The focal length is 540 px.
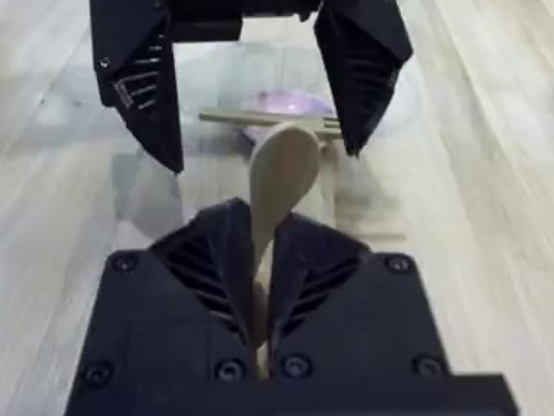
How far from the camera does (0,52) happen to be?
1.480 feet

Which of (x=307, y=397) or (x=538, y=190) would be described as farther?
(x=538, y=190)

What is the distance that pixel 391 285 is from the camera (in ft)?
0.451

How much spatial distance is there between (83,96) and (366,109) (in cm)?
23.8

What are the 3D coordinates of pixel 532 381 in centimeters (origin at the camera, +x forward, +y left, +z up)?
(29.0, -13.3, -9.0)

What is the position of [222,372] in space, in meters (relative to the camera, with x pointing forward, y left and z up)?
(0.112, 0.011, -0.034)

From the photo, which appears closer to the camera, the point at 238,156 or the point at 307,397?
the point at 307,397

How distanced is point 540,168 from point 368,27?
203mm

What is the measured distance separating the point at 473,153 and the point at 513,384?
0.636ft

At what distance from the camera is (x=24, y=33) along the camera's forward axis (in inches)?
18.76

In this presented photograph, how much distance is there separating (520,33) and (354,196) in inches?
13.95

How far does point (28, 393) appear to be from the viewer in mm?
254

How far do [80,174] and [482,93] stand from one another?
0.356 metres

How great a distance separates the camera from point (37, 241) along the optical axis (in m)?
0.315

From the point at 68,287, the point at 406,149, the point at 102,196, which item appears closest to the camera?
the point at 68,287

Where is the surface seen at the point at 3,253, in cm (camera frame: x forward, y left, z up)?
(30.7, 15.9, -2.6)

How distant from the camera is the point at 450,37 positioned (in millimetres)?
566

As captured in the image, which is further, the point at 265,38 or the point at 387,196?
the point at 265,38

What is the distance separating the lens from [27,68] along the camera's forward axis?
0.440m

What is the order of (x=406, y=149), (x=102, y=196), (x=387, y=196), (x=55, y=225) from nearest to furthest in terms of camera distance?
1. (x=55, y=225)
2. (x=102, y=196)
3. (x=387, y=196)
4. (x=406, y=149)

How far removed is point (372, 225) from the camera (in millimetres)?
357

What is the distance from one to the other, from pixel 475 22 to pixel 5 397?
57.1 cm

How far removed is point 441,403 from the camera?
10.0 centimetres
